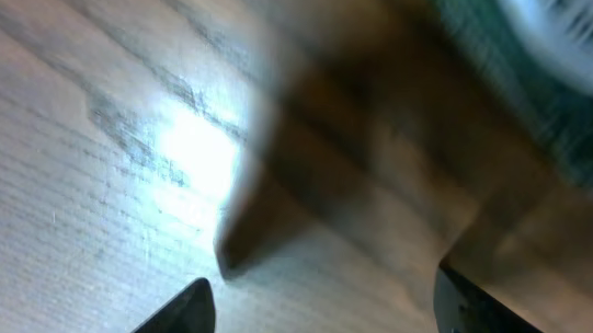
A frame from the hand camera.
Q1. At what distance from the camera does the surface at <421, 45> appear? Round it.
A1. 7 centimetres

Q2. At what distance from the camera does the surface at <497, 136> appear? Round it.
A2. 7 centimetres

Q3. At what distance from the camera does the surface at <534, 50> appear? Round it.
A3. 6 centimetres

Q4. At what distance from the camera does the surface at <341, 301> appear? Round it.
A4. 10 centimetres

